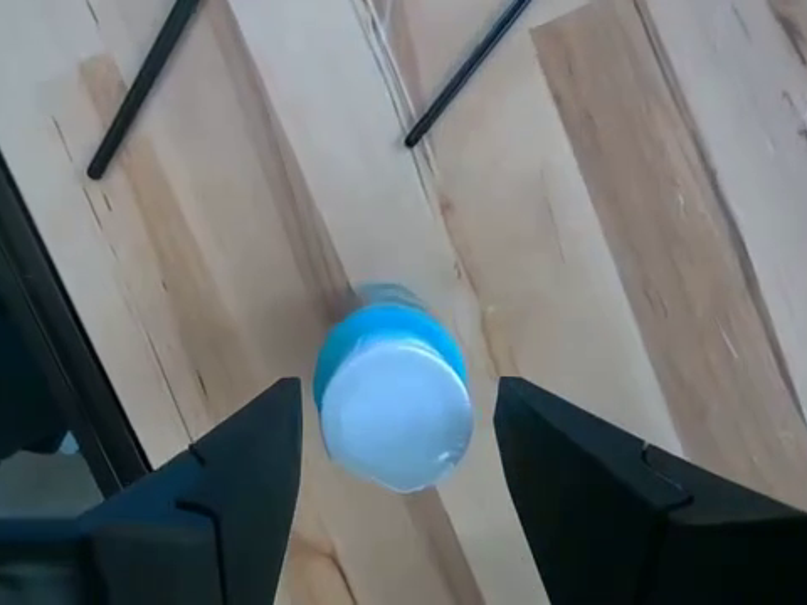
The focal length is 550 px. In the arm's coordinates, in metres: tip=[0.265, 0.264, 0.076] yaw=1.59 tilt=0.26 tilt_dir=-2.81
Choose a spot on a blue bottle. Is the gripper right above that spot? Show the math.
Blue bottle: pixel (389, 385)
Where the gripper would land: (408, 394)
Offset right in the image ≈ -0.004 m
Offset up in the image ≈ 0.006 m
Image right, in the arm's axes = (cos(yaw), sin(yaw)) = (cos(1.59), sin(1.59)) = (-0.019, 1.000)
Image up, in the arm's axes = (-sin(yaw), cos(yaw)) = (-1.000, -0.019)
Move = offset right × image right + offset up × image up = -0.004 × (-0.019, 1.000) + 0.006 × (-1.000, -0.019) = (-0.006, -0.004) m
Goal = tip + move = (0.265, 0.264) + (-0.006, -0.004) = (0.259, 0.260) m
Length of the move = √((-0.006)² + (-0.004)²) = 0.007 m
Lined up (within 0.02 m)? 0.007 < 0.02, so yes
